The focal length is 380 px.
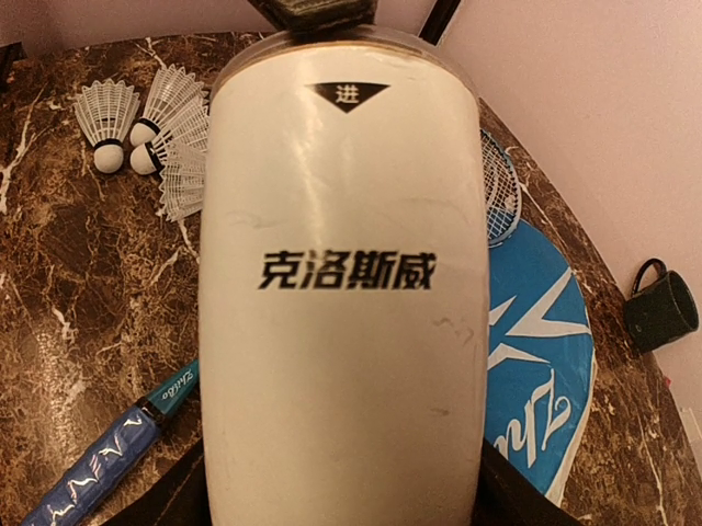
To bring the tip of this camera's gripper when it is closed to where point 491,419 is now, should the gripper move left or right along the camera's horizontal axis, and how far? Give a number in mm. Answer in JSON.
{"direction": "right", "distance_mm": 115}

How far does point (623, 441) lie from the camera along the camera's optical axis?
0.307 meters

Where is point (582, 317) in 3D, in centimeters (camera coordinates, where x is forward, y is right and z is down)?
(33.5, 25.3, 5.6)

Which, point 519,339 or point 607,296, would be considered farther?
point 607,296

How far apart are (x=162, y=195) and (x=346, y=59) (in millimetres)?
272

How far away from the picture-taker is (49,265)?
0.222 meters

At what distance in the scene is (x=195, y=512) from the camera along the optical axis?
2.61 inches

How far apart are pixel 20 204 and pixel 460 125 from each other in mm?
339

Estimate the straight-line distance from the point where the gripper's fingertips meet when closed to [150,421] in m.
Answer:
0.143

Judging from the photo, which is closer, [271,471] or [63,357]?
[271,471]

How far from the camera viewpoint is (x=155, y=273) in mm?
251

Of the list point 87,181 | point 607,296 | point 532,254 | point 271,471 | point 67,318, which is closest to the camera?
point 271,471

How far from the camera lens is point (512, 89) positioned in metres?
0.548

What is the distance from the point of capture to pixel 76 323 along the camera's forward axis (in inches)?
8.32

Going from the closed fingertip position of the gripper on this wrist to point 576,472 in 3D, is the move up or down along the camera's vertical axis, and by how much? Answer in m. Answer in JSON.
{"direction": "down", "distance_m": 0.148}

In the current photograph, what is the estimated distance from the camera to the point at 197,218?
28.5 cm

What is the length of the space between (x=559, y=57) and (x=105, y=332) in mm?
667

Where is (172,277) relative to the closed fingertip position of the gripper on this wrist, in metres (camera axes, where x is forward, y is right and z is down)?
(0.160, -0.122, -0.042)

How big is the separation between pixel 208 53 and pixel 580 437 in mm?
584

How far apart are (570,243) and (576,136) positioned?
0.178m

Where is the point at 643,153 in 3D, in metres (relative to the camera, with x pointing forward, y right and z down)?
(0.391, 0.422, -0.153)

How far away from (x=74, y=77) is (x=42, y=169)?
0.152 meters

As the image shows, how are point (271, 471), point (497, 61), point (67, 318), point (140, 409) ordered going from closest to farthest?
point (271, 471), point (140, 409), point (67, 318), point (497, 61)

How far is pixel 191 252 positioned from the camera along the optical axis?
0.269 m

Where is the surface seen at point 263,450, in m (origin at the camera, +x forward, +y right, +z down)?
(0.053, -0.012, 0.029)

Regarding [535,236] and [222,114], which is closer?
[222,114]

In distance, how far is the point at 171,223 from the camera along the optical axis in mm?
274
